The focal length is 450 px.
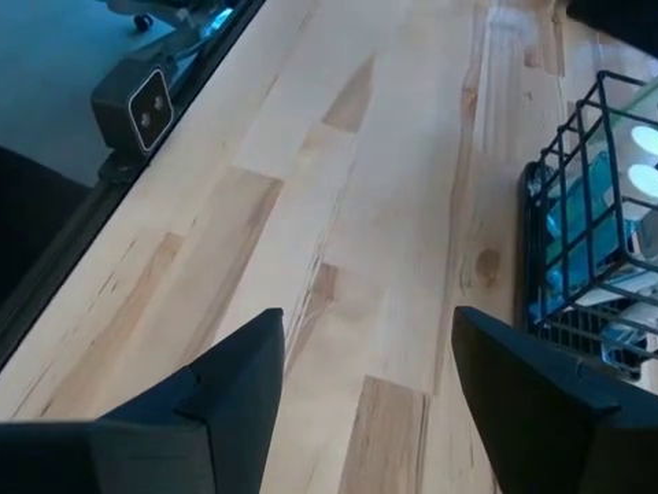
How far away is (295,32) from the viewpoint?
1.402 feet

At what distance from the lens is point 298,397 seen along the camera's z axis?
0.796ft

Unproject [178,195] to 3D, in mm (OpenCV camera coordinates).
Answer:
(-103, -35, 304)

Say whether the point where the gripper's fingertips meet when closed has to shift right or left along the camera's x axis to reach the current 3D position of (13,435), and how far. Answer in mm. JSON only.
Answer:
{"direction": "left", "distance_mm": 36}

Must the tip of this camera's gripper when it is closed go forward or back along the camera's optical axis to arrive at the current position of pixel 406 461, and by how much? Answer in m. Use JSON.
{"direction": "forward", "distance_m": 0.123}

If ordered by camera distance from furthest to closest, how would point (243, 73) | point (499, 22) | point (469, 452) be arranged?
1. point (499, 22)
2. point (243, 73)
3. point (469, 452)

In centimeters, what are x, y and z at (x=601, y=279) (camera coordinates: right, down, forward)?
(13.0, 1.5, 21.0)

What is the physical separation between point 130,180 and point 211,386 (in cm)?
27.1

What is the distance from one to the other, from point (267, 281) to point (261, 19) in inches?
11.32

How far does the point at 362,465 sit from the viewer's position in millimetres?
228

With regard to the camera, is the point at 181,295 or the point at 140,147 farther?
the point at 140,147

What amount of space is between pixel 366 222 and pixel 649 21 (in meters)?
0.202

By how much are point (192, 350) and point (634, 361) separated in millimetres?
263

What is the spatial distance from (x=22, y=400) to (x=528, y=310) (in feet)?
0.955

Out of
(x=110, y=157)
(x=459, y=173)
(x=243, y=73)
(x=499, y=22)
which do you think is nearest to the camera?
(x=110, y=157)

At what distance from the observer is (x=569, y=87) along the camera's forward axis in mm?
444

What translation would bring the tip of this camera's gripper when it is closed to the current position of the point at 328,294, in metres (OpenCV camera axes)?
(-0.012, 0.011, 0.170)

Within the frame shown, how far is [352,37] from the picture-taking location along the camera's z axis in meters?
0.437

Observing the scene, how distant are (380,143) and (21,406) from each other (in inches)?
11.43

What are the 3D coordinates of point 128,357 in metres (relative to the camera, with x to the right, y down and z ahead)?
(-0.109, 0.060, 0.241)

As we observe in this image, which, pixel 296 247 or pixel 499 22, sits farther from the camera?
pixel 499 22

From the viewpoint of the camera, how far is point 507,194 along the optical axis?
349mm

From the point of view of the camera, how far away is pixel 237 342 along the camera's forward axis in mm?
84

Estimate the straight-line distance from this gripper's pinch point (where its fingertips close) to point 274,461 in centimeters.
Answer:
15.1

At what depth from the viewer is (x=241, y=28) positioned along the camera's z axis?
16.50 inches

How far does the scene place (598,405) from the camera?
6.0 cm
